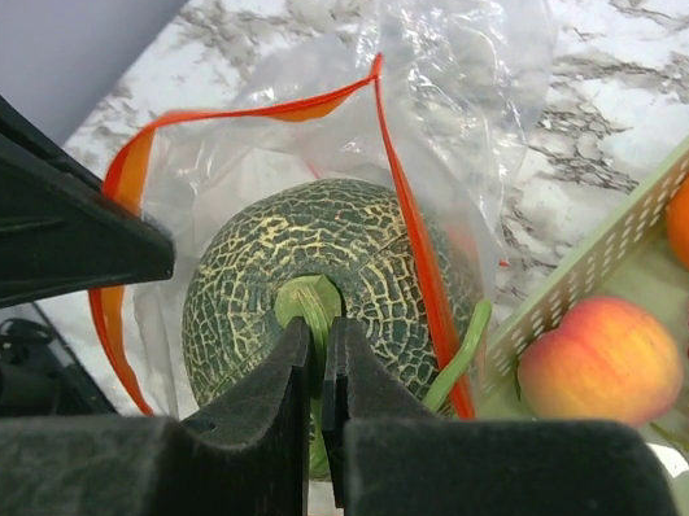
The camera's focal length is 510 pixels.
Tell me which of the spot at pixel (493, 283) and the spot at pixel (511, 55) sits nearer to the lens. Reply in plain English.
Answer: The nearer to the camera, of the spot at pixel (493, 283) and the spot at pixel (511, 55), is the spot at pixel (493, 283).
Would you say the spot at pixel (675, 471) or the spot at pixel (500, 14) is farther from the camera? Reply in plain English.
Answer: Of the spot at pixel (675, 471) and the spot at pixel (500, 14), the one farther from the camera is the spot at pixel (500, 14).
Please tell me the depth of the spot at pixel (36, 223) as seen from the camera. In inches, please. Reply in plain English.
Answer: The camera's distance to the spot at pixel (36, 223) comes out to 6.0 inches.
